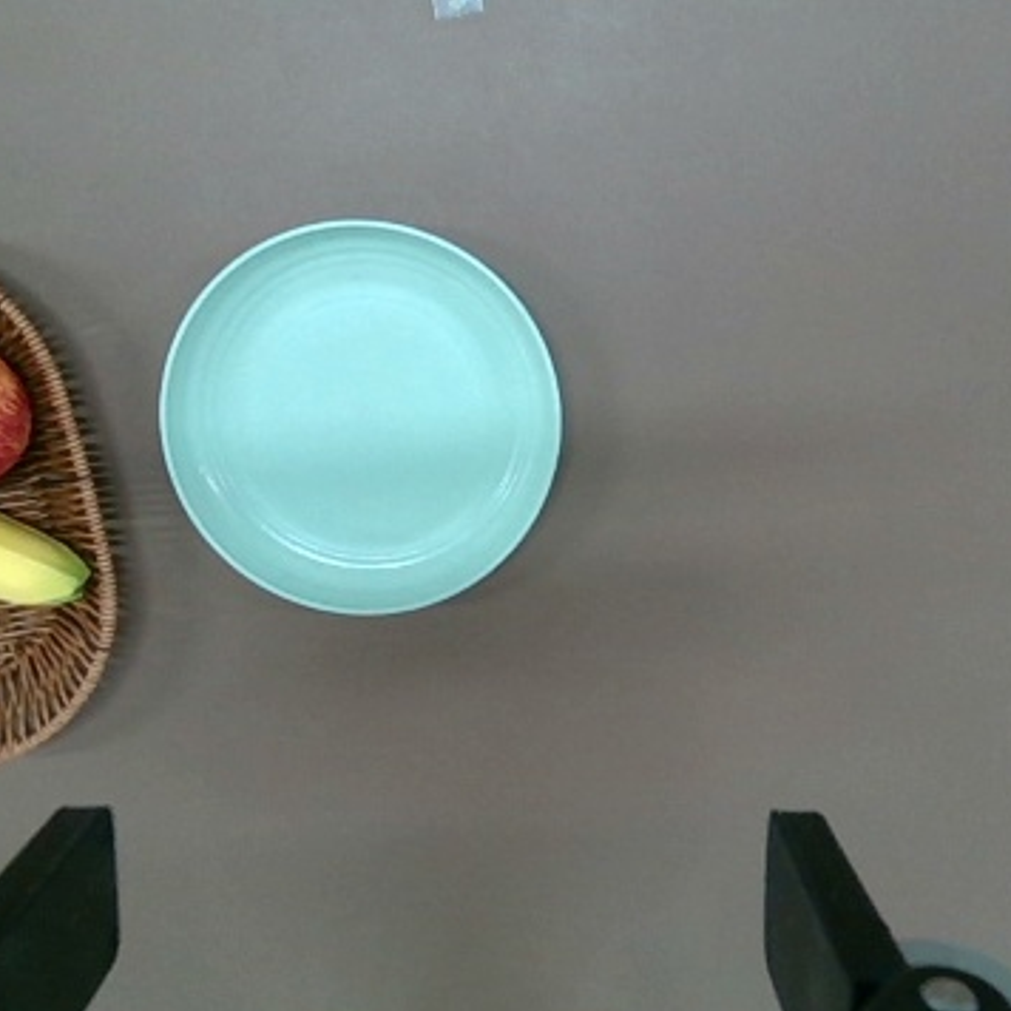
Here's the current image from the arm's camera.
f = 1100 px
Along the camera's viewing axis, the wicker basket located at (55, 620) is 22.7 in out.
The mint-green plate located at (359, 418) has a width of 7.8 in.
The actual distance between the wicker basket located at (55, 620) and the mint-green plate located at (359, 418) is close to 7.7 in.
